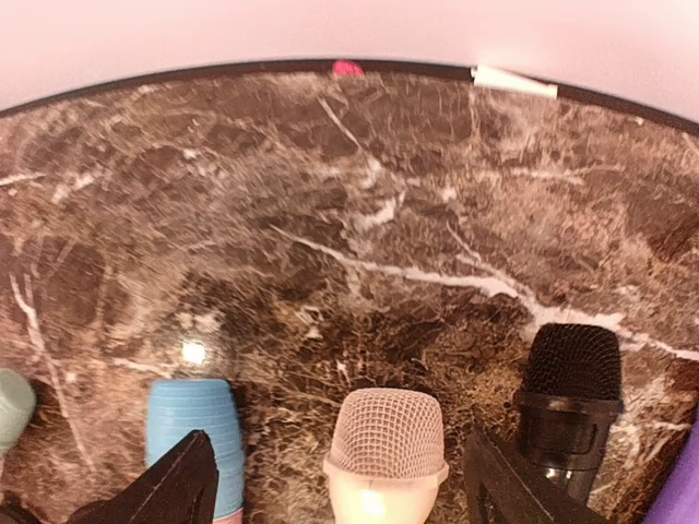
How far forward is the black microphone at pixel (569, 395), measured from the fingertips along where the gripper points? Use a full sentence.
Moving straight along its axis, the tool tip reaches the level of the black microphone at pixel (569, 395) after 2.1 cm.
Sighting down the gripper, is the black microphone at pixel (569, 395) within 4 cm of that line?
No.
